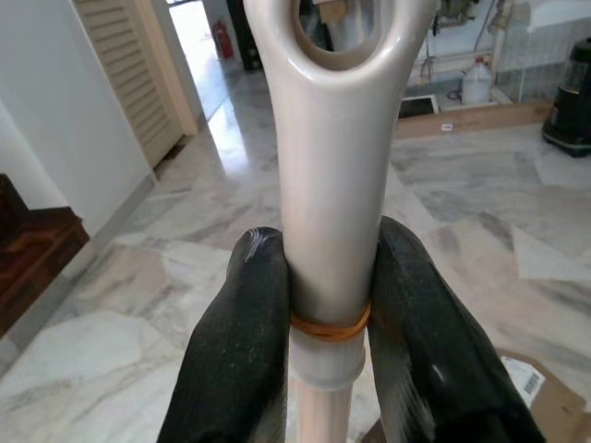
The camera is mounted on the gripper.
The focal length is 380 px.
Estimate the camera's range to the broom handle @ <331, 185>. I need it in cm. 6.9cm
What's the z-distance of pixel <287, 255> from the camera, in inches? 3.1in
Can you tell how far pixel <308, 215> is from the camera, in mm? 72mm
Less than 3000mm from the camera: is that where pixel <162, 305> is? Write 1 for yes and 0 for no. 1
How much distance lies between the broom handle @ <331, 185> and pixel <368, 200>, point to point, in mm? 9mm
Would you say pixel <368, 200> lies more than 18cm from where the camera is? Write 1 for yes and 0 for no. 0
